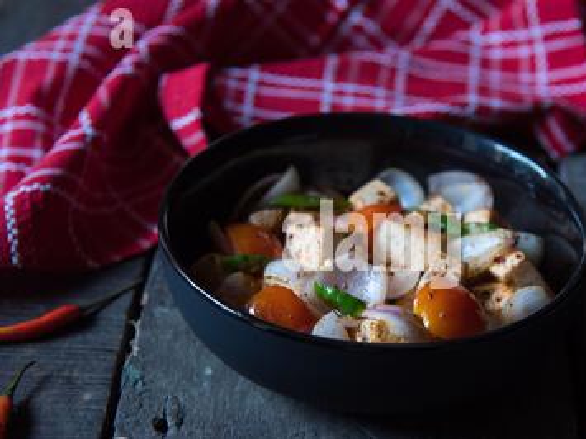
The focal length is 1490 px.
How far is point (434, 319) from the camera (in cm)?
50.0
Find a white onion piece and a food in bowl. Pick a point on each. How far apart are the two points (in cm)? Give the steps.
White onion piece: pixel (359, 283), depth ≈ 52.3 cm
Food in bowl: pixel (377, 259), depth ≈ 53.9 cm
Offset in the image plane ≈ 1.0 cm
Depth offset = 53.9 - 52.3 = 1.6 cm
Total distance = sqrt(offset in the image plane^2 + depth offset^2) = sqrt(1.0^2 + 1.6^2) = 1.9 cm
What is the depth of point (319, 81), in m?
0.640
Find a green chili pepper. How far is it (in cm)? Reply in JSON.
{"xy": [307, 202], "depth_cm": 56.4}
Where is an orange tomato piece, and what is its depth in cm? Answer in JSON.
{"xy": [449, 312], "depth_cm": 50.0}
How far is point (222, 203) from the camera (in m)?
0.577
